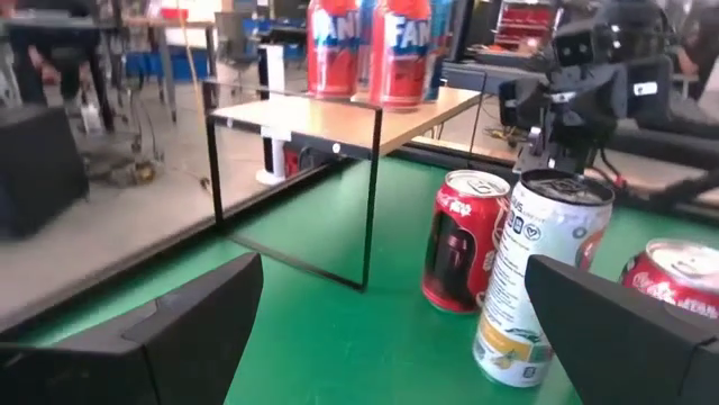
Determine whether the spot at pixel (480, 259) is positioned farther from the camera than the spot at pixel (179, 289). (yes/no)
yes
How far does the spot at pixel (146, 35) lie from the point of view of this shot? No need to be exact.
315 cm
What's the camera's distance to the spot at pixel (127, 200)? No need to be exact.
211 cm
At what distance from the camera does the spot at pixel (89, 173) appear? No need to be exact.
234 cm
camera to the spot at pixel (135, 113) distance pls
No need to be exact.
321 cm
How far off is the spot at pixel (480, 259) from the spot at pixel (179, 289)? No need to be exact.
27 cm
what is distance of the spot at pixel (543, 351) to the camera
No need to be exact.
25 cm
